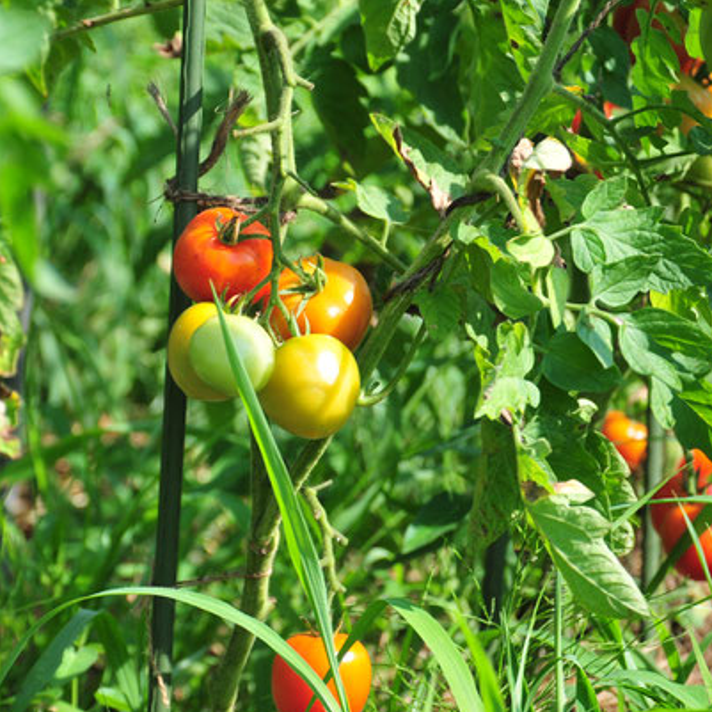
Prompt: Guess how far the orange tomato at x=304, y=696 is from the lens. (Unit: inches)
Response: Maybe 45.6 inches.

